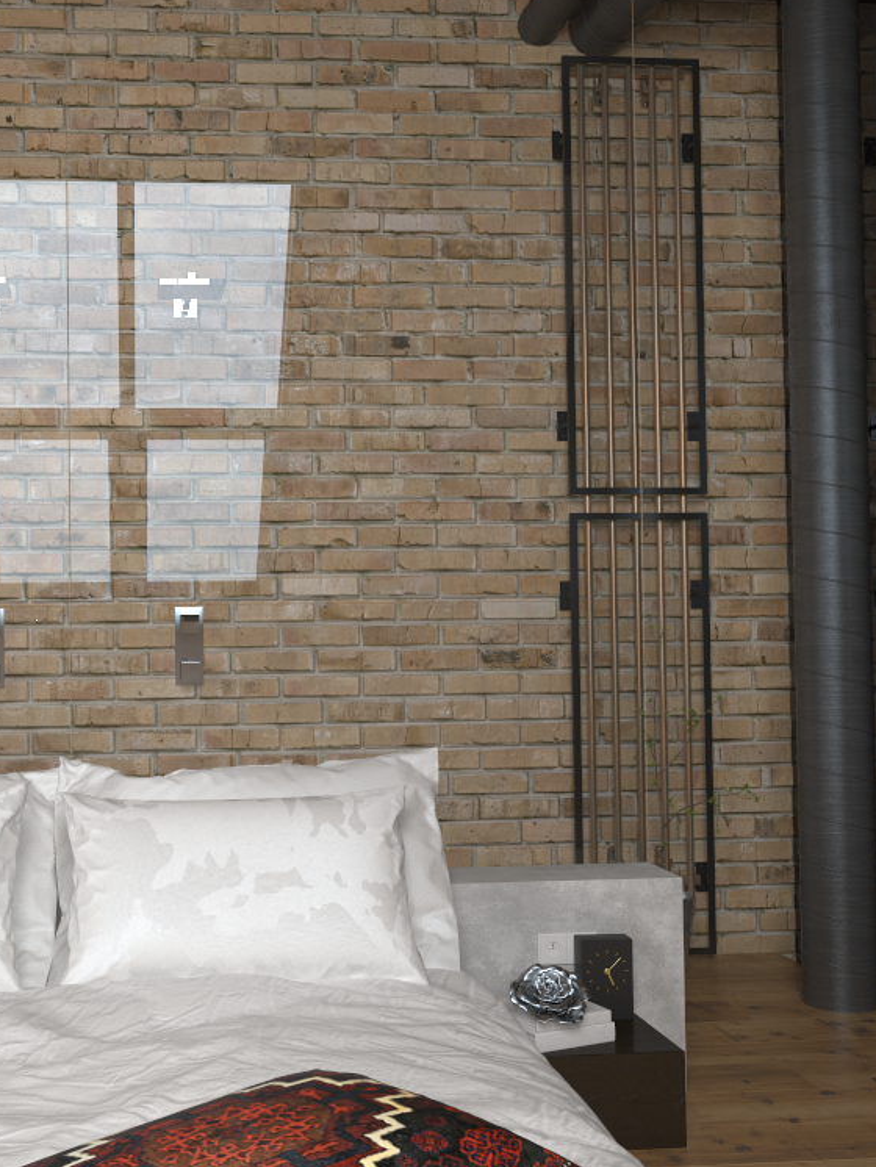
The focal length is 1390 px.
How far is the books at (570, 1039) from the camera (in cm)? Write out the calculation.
Edges: (535, 1040), (615, 1027)
Physical span ≈ 17.4 cm
Apparent span = √((615 − 535)² + (1040 − 1027)²) = 81 px
Distance = focal length × physical span ÷ apparent span = 1390 × 17.4 ÷ 81 = 298.6 cm
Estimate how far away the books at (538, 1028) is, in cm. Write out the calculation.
Edges: (511, 1016), (612, 1020)
Physical span ≈ 21.9 cm
Apparent span = √((612 − 511)² + (1020 − 1016)²) = 101 px
Distance = focal length × physical span ÷ apparent span = 1390 × 21.9 ÷ 101 = 301.4 cm
